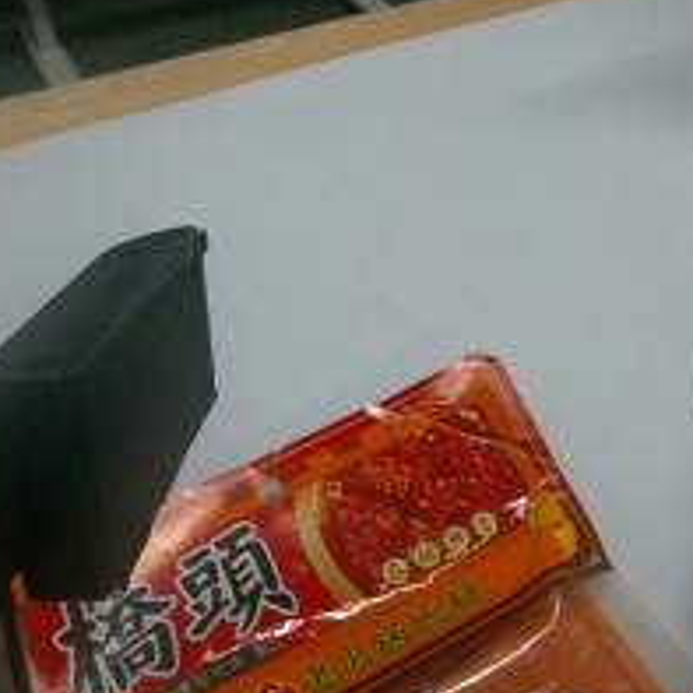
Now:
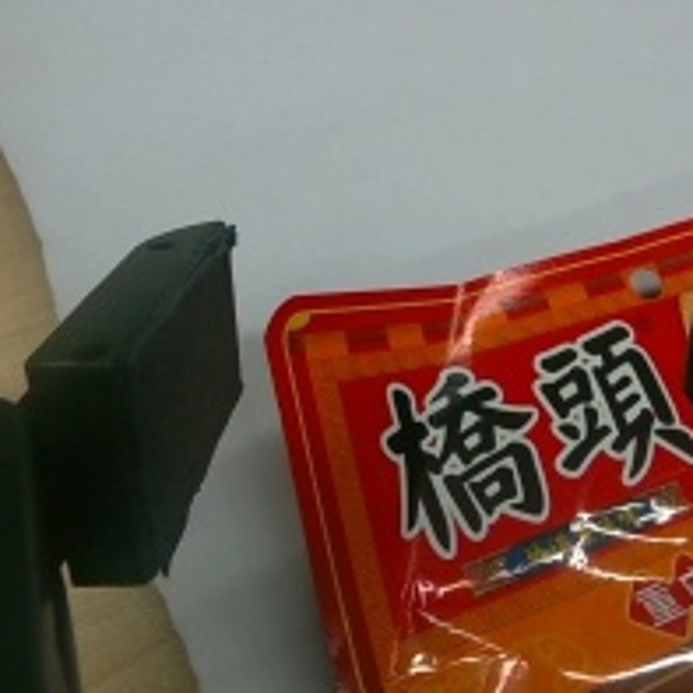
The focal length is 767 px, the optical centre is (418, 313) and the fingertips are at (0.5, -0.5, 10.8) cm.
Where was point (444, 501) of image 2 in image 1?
[103, 672]
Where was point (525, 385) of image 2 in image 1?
[169, 580]
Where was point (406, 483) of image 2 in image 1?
[73, 665]
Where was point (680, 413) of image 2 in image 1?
[285, 580]
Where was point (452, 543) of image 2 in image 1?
out of view
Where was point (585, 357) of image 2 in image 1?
[216, 552]
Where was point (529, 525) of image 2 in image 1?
[162, 680]
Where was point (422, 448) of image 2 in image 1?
[89, 638]
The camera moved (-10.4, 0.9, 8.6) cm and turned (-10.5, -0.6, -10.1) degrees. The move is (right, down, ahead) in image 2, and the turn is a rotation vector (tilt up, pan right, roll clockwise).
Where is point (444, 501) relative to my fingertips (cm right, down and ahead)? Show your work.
Same point in image 1: (103, 672)
Lens distortion: small
Corrected for the turn = (103, 672) rotated by (10.5, 0.6, 10.1) degrees = (88, 457)
Parallax in x = 88 − 444 = -356 px
Pixels from centre = 88 − 418 = -330 px
Depth = (focal length × move right − pixels from centre × move ahead) / parallax = (767 × (-10.4) − (-330) × 8.6) / (-356) = (-7976.8 − (-2838)) / (-356) = -5138.8 / (-356) = 14.4 cm
Right of the camera = (x − centre x) × depth / focal length = (444 − 418) × 14.4 / 767 = 0.5 cm
Down from the camera = (y − centre y) × depth / focal length = (501 − 313) × 14.4 / 767 = 3.5 cm
From the fingertips = (right, down, depth) − fingertips = (0.5, 3.5, 14.4) − (0.5, -0.5, 10.8) = (0.0, 4.0, 3.6) cm
Between the fingers? no
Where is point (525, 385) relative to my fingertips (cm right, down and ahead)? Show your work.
Same point in image 1: (169, 580)
Lens distortion: small
Corrected for the turn = (169, 580) rotated by (10.5, 0.6, 10.1) degrees = (158, 386)
Parallax in x = 158 − 525 = -367 px
Pixels from centre = 158 − 418 = -260 px
Depth = (focal length × move right − pixels from centre × move ahead) / parallax = (767 × (-10.4) − (-260) × 8.6) / (-367) = (-7976.8 − (-2236)) / (-367) = -5740.8 / (-367) = 15.6 cm
Right of the camera = (x − centre x) × depth / focal length = (525 − 418) × 15.6 / 767 = 2.2 cm
Down from the camera = (y − centre y) × depth / focal length = (385 − 313) × 15.6 / 767 = 1.5 cm
From the fingertips = (right, down, depth) − fingertips = (2.2, 1.5, 15.6) − (0.5, -0.5, 10.8) = (1.7, 2.0, 4.8) cm
Between the fingers? no
